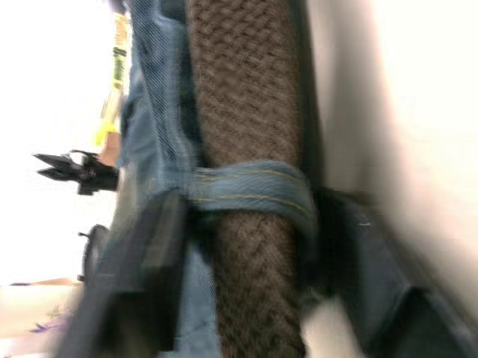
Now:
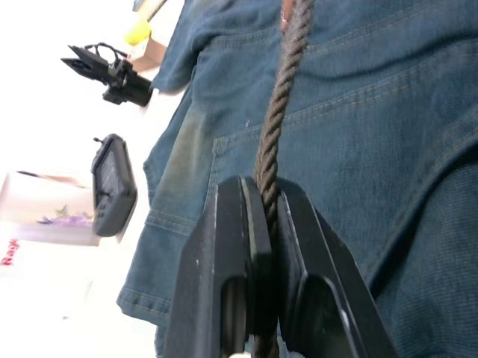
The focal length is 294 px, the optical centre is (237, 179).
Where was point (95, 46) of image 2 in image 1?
[67, 154]
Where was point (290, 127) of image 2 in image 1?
hidden
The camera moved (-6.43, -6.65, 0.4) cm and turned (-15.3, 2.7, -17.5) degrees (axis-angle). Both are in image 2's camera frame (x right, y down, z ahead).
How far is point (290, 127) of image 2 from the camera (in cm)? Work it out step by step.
Same point in image 1: hidden, so can't triangulate
Estimated depth ≈ 19.9 cm
